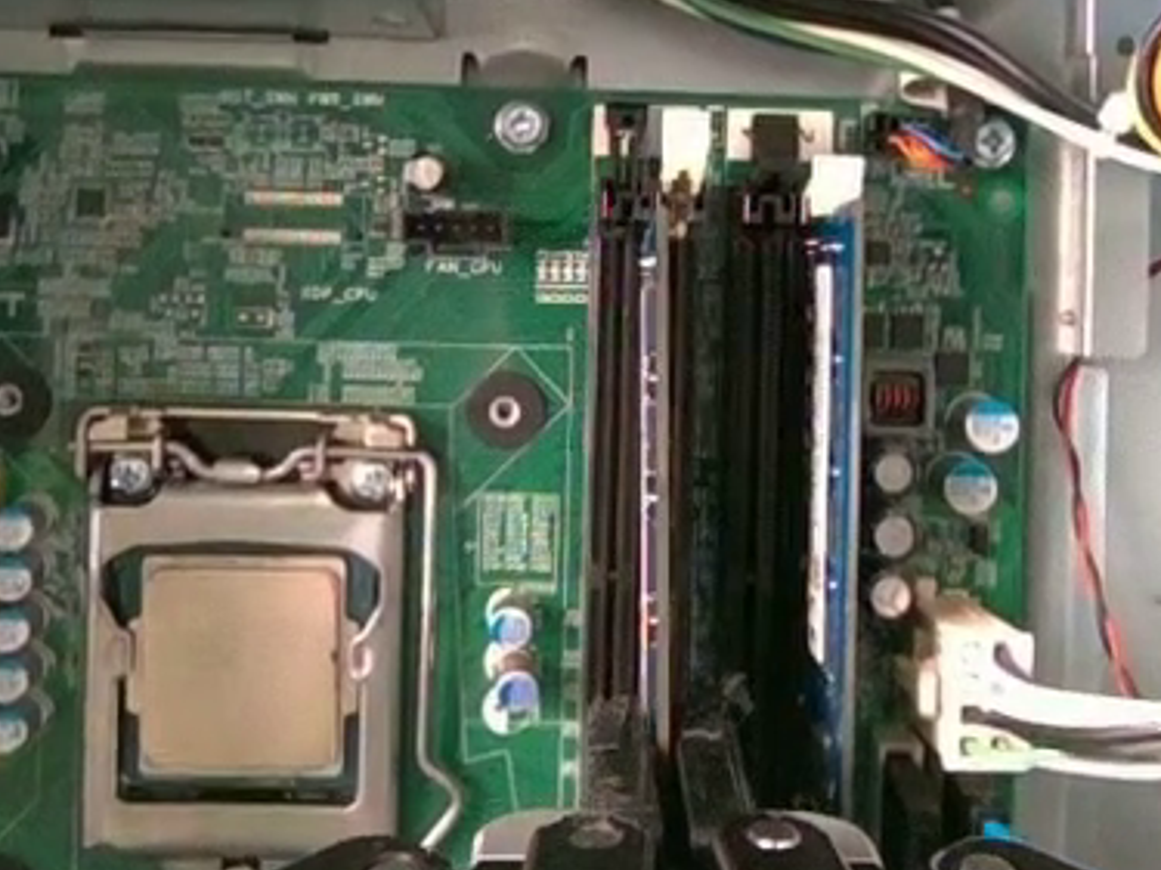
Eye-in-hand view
If I'm looking through this camera, how far away is the motherboard at pixel 150,487? Answer in a sentence. In this image, the depth of the motherboard at pixel 150,487 is roughly 7.2 in.
Width across the square silver processor at pixel 239,639, please. Answer in a sentence. The square silver processor at pixel 239,639 measures 1.2 in across.
How far back from the lens is the square silver processor at pixel 239,639? Answer in a sentence. The photo places the square silver processor at pixel 239,639 at a depth of 7.1 in.
How far is the square silver processor at pixel 239,639 away from the motherboard at pixel 150,487? Answer in a sentence. distance from the square silver processor at pixel 239,639 to the motherboard at pixel 150,487 is roughly 1.0 in
